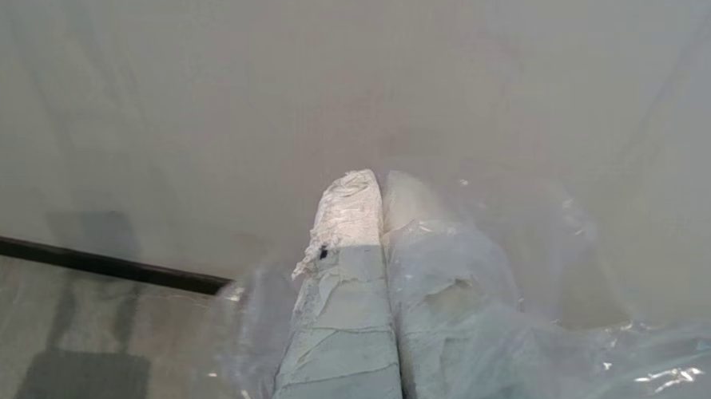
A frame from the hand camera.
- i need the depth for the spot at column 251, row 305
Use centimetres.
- About 87.1 centimetres.
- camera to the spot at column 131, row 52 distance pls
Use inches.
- About 21.2 inches.
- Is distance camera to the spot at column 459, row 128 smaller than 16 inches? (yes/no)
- No.
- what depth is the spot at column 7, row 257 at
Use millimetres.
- About 900 millimetres.
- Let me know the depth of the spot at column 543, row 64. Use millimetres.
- About 483 millimetres.
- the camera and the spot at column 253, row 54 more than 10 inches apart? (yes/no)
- Yes.
